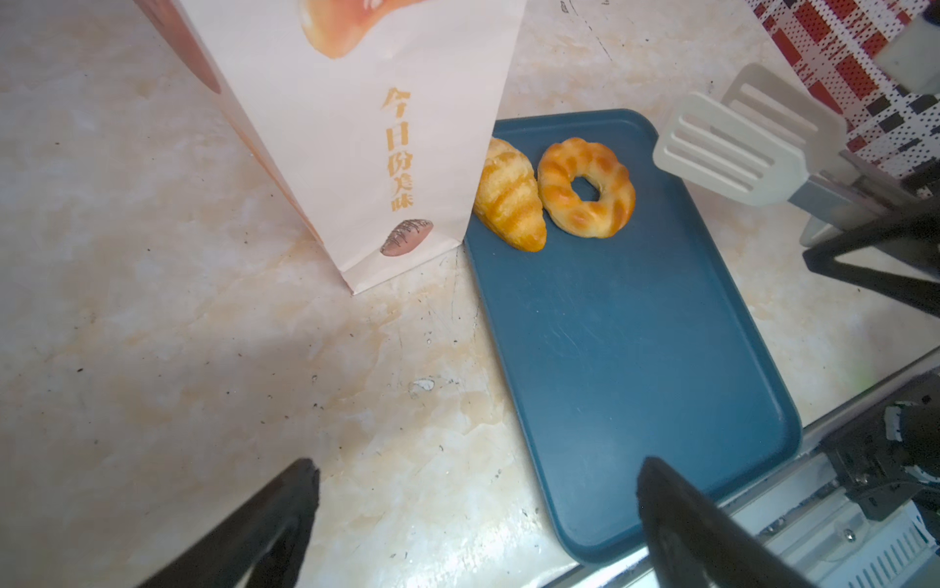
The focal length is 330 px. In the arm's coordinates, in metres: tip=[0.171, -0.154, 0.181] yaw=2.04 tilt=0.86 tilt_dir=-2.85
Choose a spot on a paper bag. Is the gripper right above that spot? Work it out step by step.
Paper bag: pixel (357, 90)
Where the gripper would land: (430, 449)
Gap right in the image ≈ -0.045 m
Gap up in the image ≈ 0.125 m
Image right, in the arm's axes = (cos(yaw), sin(yaw)) = (cos(2.04), sin(2.04)) = (-0.452, 0.892)
Image up, in the arm's axes = (-sin(yaw), cos(yaw)) = (-0.892, -0.452)
Move = gap right × image right + gap up × image up = -0.045 × (-0.452, 0.892) + 0.125 × (-0.892, -0.452) = (-0.091, -0.097) m
Target = tip + move = (0.171, -0.154) + (-0.091, -0.097) = (0.080, -0.251) m
Length of the move = √((-0.091)² + (-0.097)²) = 0.133 m
Lined up (within 0.02 m)? 0.133 ≥ 0.02, so no
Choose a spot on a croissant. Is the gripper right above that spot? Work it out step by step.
Croissant: pixel (507, 205)
Where the gripper would land: (430, 449)
Gap right in the image ≈ 0.056 m
Gap up in the image ≈ 0.183 m
Image right, in the arm's axes = (cos(yaw), sin(yaw)) = (cos(2.04), sin(2.04)) = (-0.452, 0.892)
Image up, in the arm's axes = (-sin(yaw), cos(yaw)) = (-0.892, -0.452)
Move = gap right × image right + gap up × image up = 0.056 × (-0.452, 0.892) + 0.183 × (-0.892, -0.452) = (-0.189, -0.033) m
Target = tip + move = (0.171, -0.154) + (-0.189, -0.033) = (-0.018, -0.187) m
Length of the move = √((-0.189)² + (-0.033)²) = 0.192 m
Lined up (within 0.02 m)? 0.192 ≥ 0.02, so no
